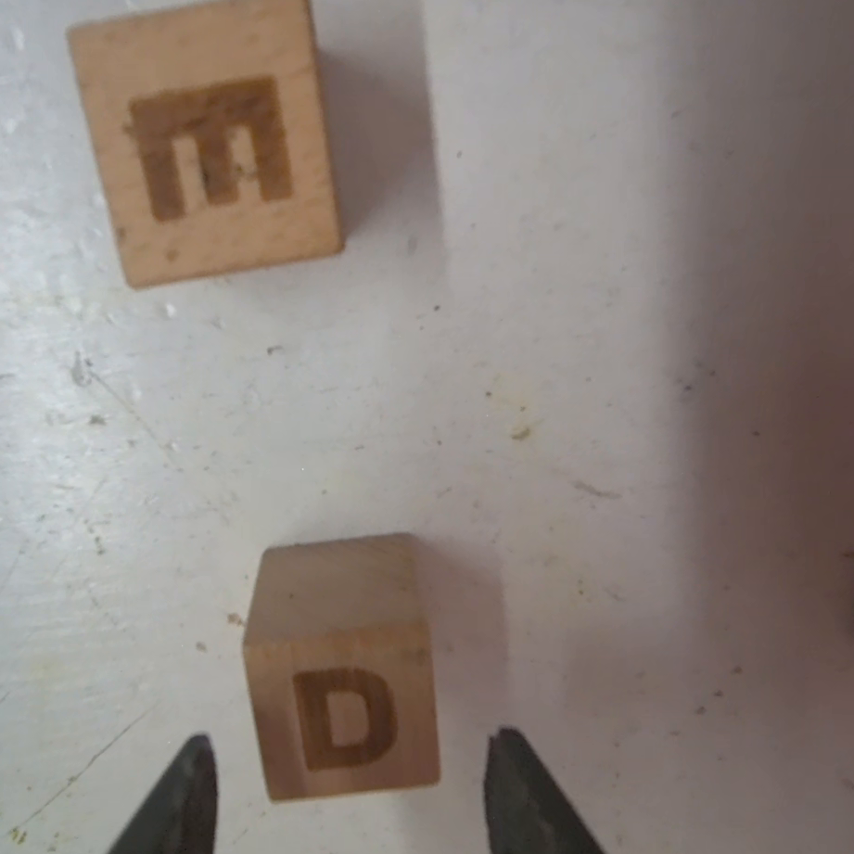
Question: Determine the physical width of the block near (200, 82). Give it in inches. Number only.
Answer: 1.2

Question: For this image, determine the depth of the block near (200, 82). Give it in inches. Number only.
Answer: 3.1

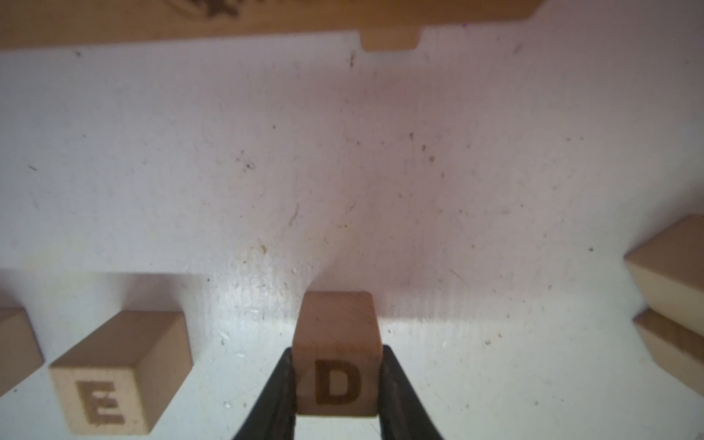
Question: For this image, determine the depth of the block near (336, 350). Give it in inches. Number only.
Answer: 3.2

